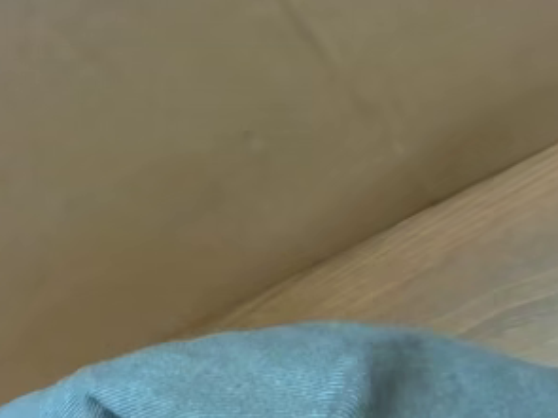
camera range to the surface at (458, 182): 65.8 centimetres.
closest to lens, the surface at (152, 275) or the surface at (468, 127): The surface at (468, 127).
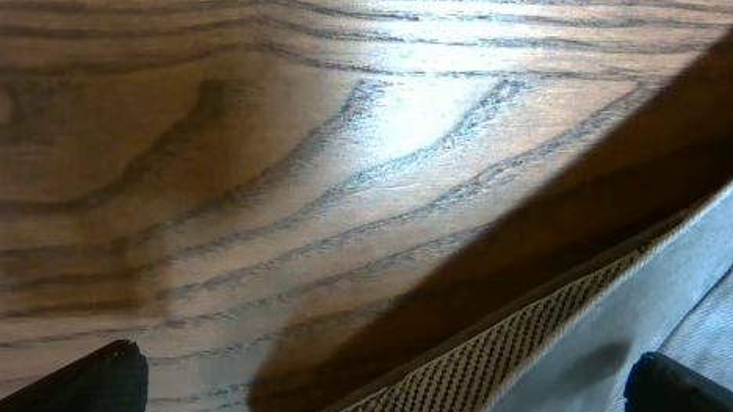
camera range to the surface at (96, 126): 10.2 centimetres.
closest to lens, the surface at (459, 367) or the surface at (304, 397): The surface at (459, 367).
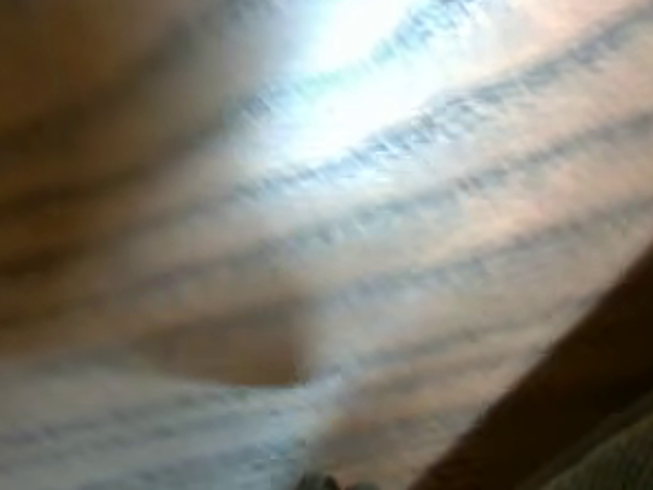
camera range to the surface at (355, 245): 10.8 centimetres.
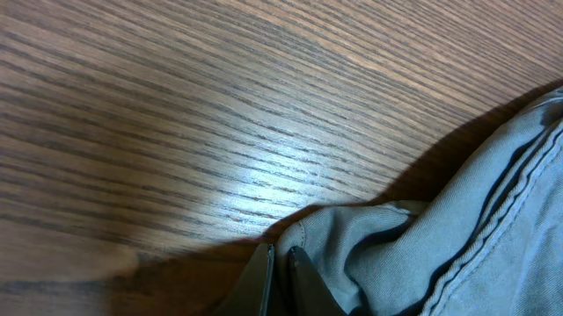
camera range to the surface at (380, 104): 12.2 centimetres.
